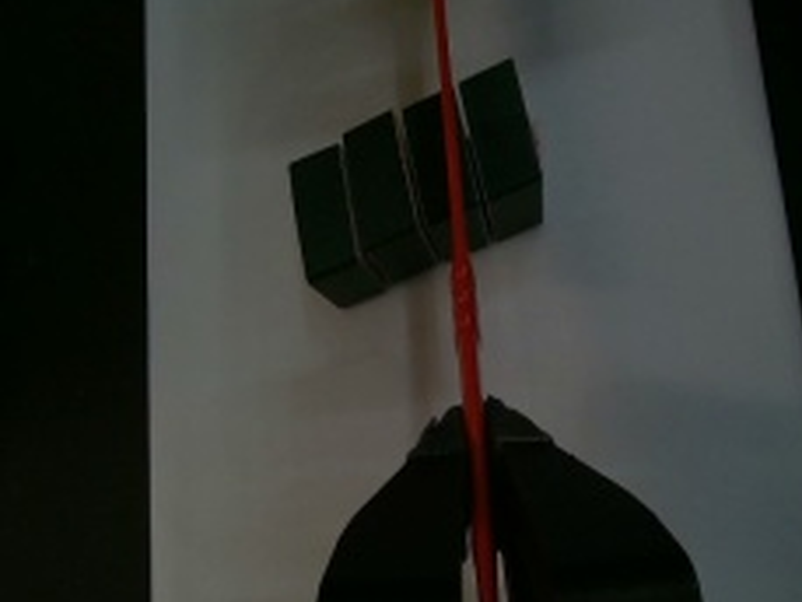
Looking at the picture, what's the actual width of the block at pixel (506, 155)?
approximately 21 millimetres
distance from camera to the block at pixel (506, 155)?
approximately 183 millimetres
